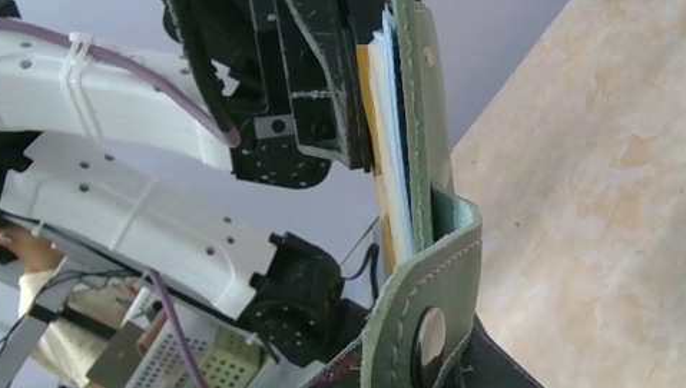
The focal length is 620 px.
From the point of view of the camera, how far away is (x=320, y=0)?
23.6 cm

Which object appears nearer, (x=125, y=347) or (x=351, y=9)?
(x=351, y=9)

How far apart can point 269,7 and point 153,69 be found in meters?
0.16

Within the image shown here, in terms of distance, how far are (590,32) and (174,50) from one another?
0.48 m

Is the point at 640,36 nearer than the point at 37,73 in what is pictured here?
No

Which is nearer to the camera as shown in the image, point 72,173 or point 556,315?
point 556,315

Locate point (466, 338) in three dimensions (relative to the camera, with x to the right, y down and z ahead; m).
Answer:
(0.020, 0.023, 0.098)

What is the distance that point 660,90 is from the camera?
0.42m

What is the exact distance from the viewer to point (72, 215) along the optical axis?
498 millimetres

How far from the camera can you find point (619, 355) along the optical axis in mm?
323

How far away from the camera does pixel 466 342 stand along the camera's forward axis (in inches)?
3.84

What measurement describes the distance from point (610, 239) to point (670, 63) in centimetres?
15.0

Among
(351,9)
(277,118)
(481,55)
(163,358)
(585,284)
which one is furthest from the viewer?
(163,358)

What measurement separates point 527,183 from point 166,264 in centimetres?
30.7

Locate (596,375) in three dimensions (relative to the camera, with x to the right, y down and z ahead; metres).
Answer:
(0.143, 0.103, 0.330)

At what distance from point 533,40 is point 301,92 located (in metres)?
0.56

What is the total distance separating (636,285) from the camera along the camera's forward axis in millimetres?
340

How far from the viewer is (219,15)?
314mm

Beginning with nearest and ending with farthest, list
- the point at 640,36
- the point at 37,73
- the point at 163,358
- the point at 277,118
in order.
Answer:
the point at 277,118 < the point at 37,73 < the point at 640,36 < the point at 163,358

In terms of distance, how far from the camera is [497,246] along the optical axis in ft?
1.70

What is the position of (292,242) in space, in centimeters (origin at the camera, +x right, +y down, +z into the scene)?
(-4.0, 4.2, 54.1)

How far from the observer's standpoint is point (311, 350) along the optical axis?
0.54 meters

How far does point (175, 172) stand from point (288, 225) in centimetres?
16.0
